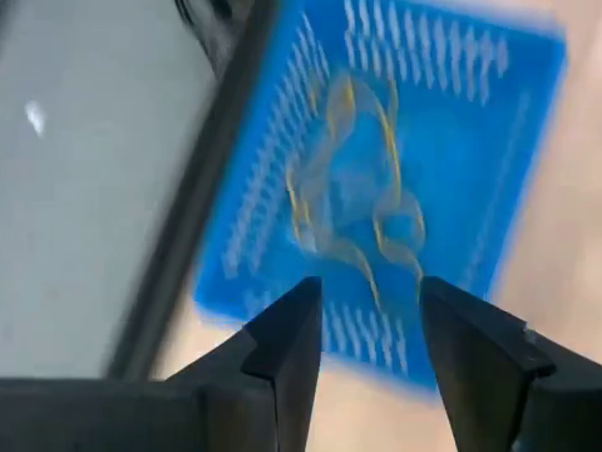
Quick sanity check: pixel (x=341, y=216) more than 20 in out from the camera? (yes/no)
No
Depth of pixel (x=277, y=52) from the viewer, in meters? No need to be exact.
0.17 m
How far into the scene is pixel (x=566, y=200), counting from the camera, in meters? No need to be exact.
0.20 m
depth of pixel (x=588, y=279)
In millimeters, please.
194 mm
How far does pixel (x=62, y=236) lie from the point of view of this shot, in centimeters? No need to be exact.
26 cm
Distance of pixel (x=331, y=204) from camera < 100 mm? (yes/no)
No
